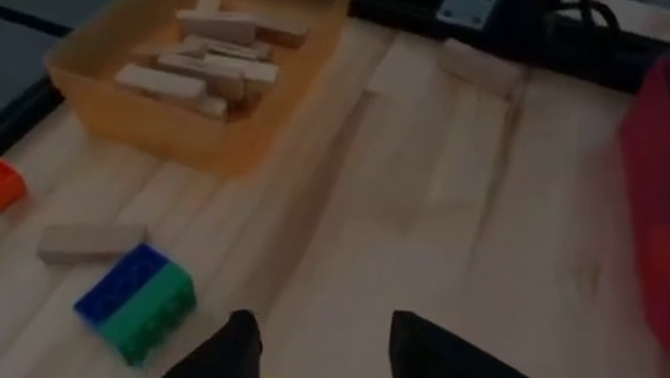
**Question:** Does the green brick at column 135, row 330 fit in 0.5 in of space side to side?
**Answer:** No

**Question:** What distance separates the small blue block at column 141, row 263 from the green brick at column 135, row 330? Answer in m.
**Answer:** About 0.054 m

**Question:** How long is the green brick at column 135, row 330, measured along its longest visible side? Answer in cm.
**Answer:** About 5.9 cm

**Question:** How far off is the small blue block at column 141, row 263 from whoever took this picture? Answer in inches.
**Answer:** About 13.0 in

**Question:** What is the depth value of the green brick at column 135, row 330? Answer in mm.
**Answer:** About 293 mm

